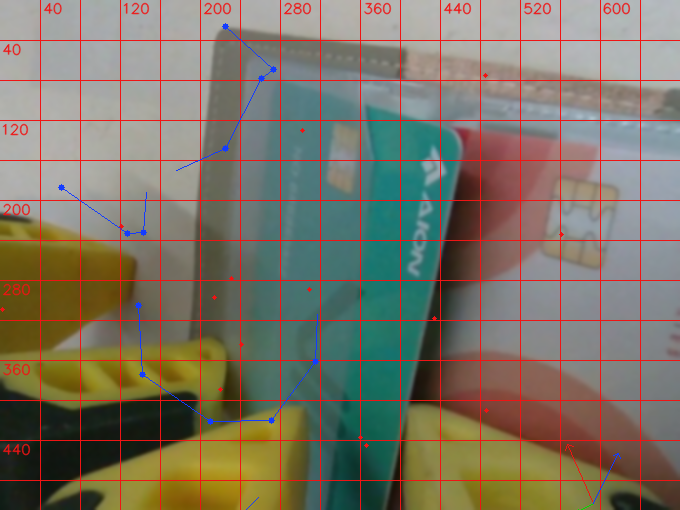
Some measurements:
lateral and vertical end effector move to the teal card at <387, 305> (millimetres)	right: 5, up: 21
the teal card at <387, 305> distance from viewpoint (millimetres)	91
